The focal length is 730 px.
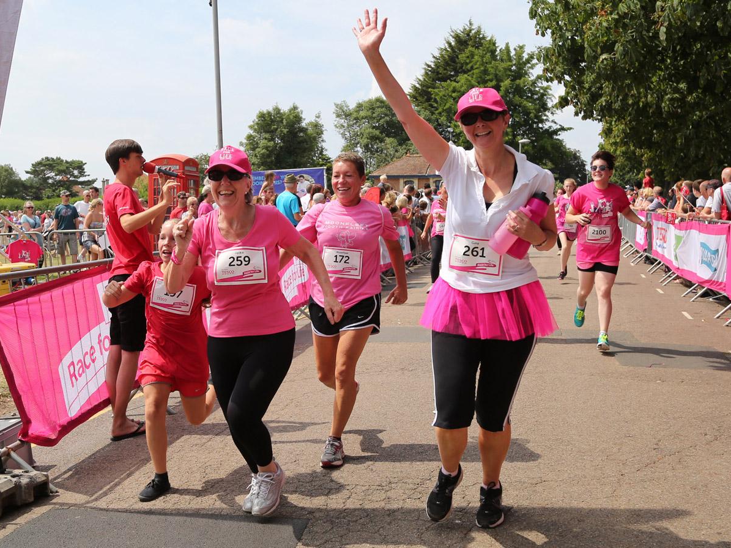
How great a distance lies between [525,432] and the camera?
17.4 feet

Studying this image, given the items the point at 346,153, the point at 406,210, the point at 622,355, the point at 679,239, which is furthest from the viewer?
the point at 406,210

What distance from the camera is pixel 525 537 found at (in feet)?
11.8

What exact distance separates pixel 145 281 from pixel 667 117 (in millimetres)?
20812

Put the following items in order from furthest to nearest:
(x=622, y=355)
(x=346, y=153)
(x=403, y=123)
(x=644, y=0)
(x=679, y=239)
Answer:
1. (x=679, y=239)
2. (x=644, y=0)
3. (x=622, y=355)
4. (x=346, y=153)
5. (x=403, y=123)

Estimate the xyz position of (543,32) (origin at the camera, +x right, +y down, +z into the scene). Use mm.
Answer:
(3798, -5163, 15577)

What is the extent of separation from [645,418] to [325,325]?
103 inches

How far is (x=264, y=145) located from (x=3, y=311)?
2719 inches

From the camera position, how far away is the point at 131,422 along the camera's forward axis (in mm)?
5571

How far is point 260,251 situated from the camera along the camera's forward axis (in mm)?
3955

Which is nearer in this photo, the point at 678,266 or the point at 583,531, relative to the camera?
the point at 583,531

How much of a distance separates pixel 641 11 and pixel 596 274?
5.79 m

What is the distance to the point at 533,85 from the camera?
211ft

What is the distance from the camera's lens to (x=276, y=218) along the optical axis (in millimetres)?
4141

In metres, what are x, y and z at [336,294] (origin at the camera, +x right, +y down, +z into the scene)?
(-0.20, 0.14, 5.08)

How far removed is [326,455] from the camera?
470 cm

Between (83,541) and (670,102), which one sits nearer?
(83,541)

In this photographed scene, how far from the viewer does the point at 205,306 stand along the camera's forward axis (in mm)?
4649

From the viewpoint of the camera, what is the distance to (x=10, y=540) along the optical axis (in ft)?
12.2

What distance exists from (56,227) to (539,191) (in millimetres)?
17583

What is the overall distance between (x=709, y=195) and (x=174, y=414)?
12.5m

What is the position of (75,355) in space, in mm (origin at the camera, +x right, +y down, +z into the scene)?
(-2147, 600, 5407)

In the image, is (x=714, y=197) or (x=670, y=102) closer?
(x=714, y=197)
